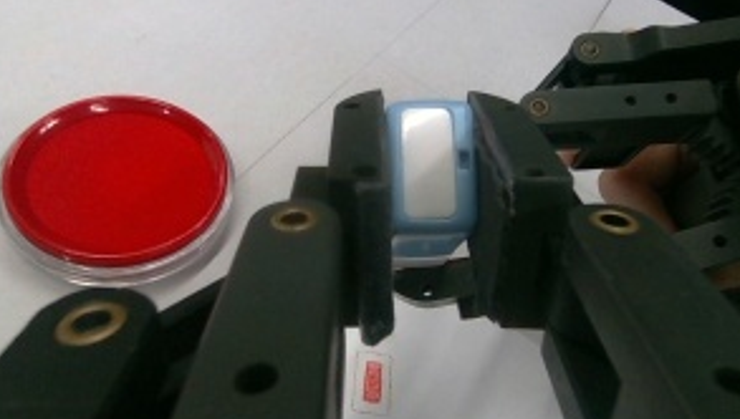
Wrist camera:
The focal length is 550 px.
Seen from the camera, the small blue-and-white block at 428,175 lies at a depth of 4.1 inches.
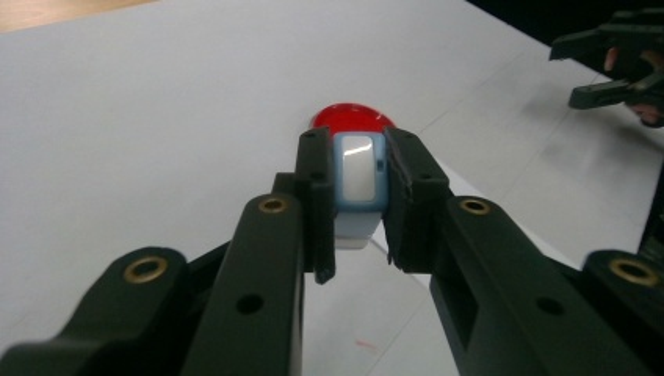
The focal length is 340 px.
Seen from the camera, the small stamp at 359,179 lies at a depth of 4.1 inches.
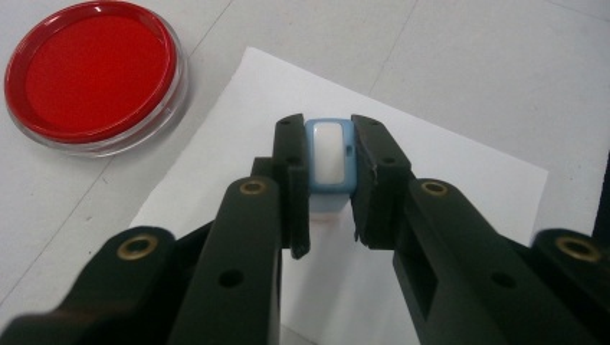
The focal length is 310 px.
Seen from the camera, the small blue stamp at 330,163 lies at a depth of 4.1 inches.
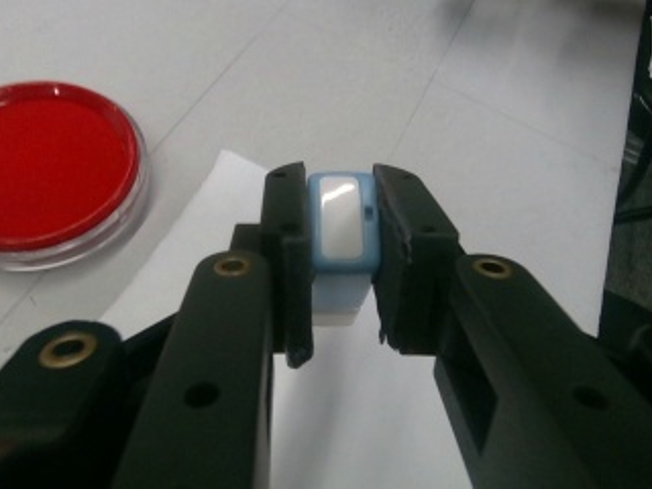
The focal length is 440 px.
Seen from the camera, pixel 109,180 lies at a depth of 6.3 inches.
